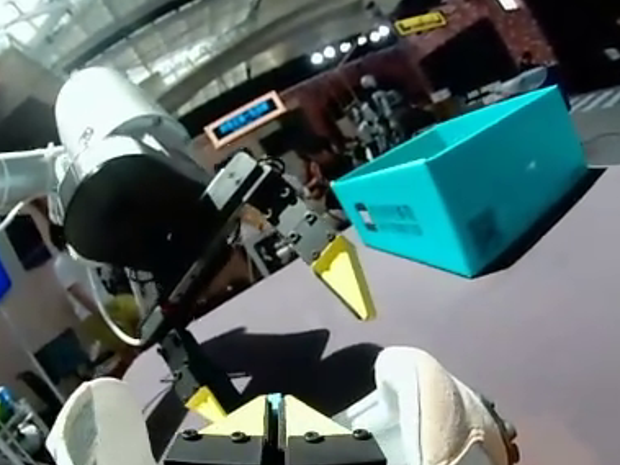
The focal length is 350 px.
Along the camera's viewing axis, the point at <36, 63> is 347 centimeters out.
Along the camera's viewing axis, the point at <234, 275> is 264 centimeters out.
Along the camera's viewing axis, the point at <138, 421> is 12 centimeters out.
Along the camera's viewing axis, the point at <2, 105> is 335 centimeters out.
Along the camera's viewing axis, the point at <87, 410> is 9 centimeters out.
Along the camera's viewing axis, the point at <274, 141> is 652 centimeters out.
